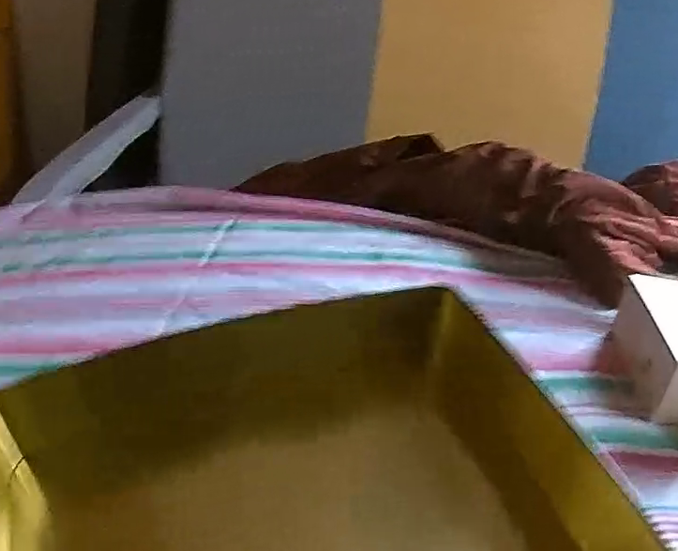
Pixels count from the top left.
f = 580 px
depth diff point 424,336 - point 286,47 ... -24.2 inches.
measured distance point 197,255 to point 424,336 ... 8.6 inches.
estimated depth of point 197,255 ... 18.5 inches.
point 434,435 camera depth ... 11.9 inches.
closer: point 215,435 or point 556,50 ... Point 215,435.
